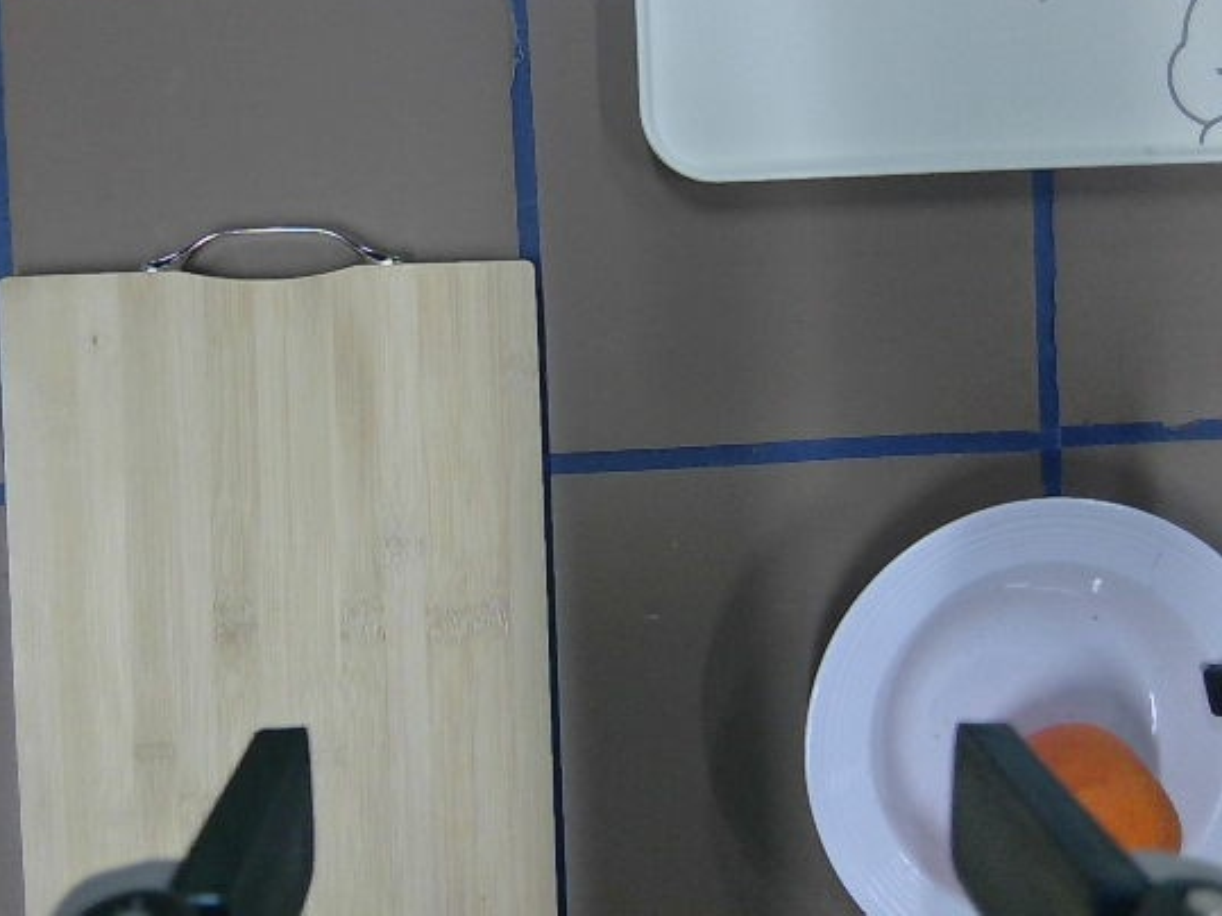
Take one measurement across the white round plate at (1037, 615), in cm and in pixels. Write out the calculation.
Actual span ≈ 18.7 cm
Edges: (810, 707), (1207, 707)
Apparent span = 1207 - 810 = 397 px
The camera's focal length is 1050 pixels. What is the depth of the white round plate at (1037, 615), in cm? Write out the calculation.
Depth = focal length * actual span / apparent span = 1050 * 18.7 / 397 = 49.5 cm
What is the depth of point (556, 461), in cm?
48.7
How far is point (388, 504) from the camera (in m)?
0.47
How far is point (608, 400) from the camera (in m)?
0.49
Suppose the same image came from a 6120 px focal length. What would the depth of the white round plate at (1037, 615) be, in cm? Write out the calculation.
Depth = focal length * actual span / apparent span = 6120 * 18.7 / 397 = 288.3 cm
